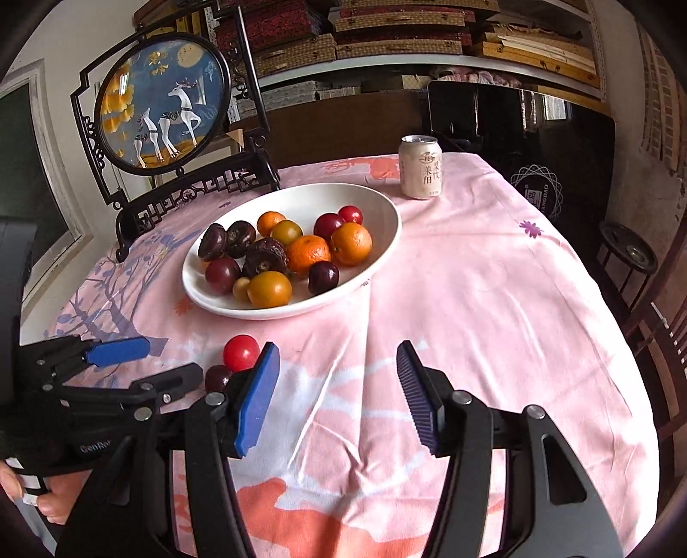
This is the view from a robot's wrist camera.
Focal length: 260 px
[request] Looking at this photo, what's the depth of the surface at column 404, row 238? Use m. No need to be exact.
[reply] Roughly 0.29m from the viewpoint.
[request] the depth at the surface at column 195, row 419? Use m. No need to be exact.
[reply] Close to 0.06m.
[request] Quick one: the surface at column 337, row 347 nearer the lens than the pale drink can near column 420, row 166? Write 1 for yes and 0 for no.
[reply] 1
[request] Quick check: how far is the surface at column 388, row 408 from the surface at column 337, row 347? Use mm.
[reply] Around 65mm.
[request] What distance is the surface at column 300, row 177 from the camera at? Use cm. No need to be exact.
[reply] It's 54cm away.
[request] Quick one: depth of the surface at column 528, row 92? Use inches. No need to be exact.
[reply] Close to 26in.
